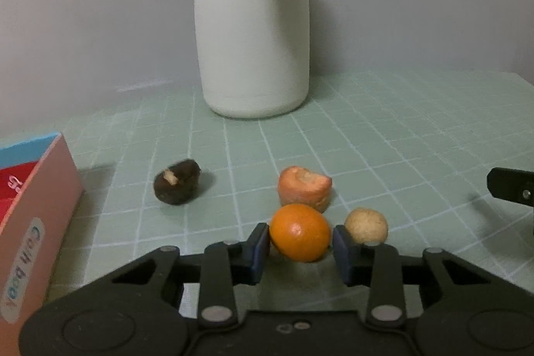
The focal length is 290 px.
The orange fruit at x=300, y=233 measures 3 cm across.
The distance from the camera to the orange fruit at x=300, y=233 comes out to 14 cm.
